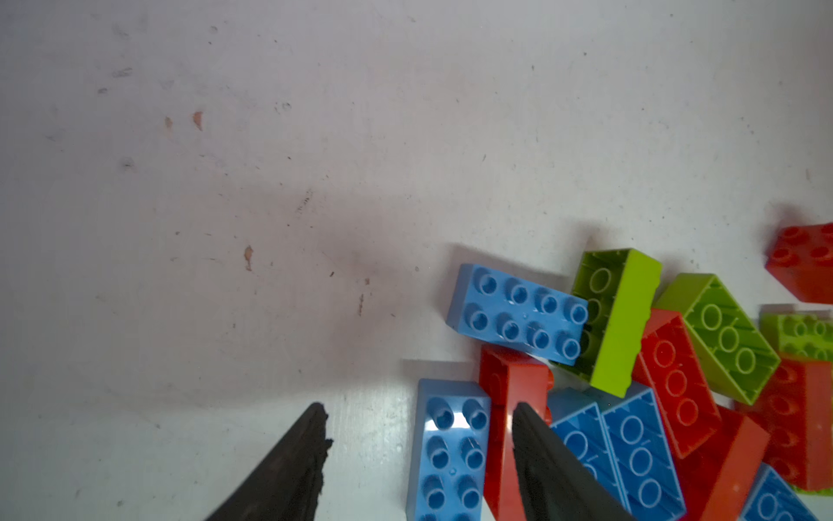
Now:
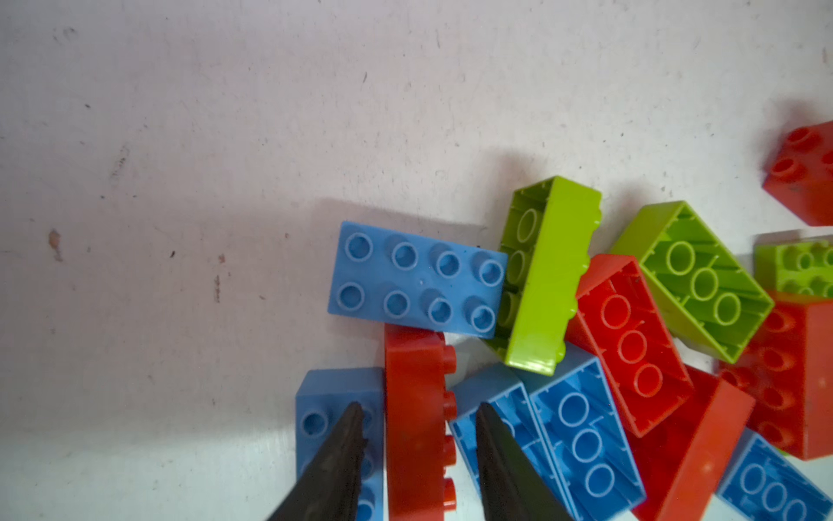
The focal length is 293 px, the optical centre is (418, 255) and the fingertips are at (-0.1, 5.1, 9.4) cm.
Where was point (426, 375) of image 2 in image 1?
[537, 387]
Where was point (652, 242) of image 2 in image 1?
[692, 302]
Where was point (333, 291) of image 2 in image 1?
[467, 315]
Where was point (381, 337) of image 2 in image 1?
[478, 356]
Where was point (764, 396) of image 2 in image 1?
[775, 435]
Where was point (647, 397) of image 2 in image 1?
[687, 425]
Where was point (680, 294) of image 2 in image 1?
[711, 345]
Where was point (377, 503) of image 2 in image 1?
[480, 491]
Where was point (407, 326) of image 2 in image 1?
[512, 349]
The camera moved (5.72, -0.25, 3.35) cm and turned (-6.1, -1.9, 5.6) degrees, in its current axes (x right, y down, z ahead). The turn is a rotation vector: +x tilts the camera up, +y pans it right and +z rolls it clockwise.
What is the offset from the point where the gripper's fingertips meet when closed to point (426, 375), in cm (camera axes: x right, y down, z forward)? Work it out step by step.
Same point in image 1: (537, 387)
Lens distortion: small
With the camera's turn undone = (537, 387) rotated by (6.1, 1.9, -5.6) degrees = (554, 341)
Shift in x = 554 - 426 = 128 px
Pixels from centre = 554 - 418 = 136 px
Depth = (focal length · move right - pixels from centre · move ahead) / shift = (293 · 5.72 - 136 · 3.35) / 128 = (1675.96 - 455.6) / 128 = 1220.36 / 128 = 9.5 cm
Right of the camera ≈ 0.3 cm
Down from the camera ≈ 3.7 cm
Offset = (right, down, depth) - fingertips = (0.3, 3.7, 9.5) - (-0.1, 5.1, 9.4) = (0.4, -1.4, 0.1) cm
Would closing now pinch that exact spot? maybe
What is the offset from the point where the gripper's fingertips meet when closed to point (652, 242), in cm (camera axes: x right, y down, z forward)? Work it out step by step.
Same point in image 1: (692, 302)
Lens distortion: small
With the camera's turn undone = (692, 302) rotated by (6.1, 1.9, -5.6) degrees = (711, 243)
Shift in x = 711 - 652 = 59 px
Pixels from centre = 711 - 418 = 293 px
Depth = (focal length · move right - pixels from centre · move ahead) / shift = (293 · 5.72 - 293 · 3.35) / 59 = (1675.96 - 981.55) / 59 = 694.41 / 59 = 11.8 cm
Right of the camera = (x - centre x) · depth / focal length = (652 - 418) · 11.8 / 293 = 9.4 cm
Down from the camera = (y - centre y) · depth / focal length = (242 - 255) · 11.8 / 293 = -0.5 cm
Offset = (right, down, depth) - fingertips = (9.4, -0.5, 11.8) - (-0.1, 5.1, 9.4) = (9.5, -5.6, 2.4) cm
Would closing now pinch that exact spot? no
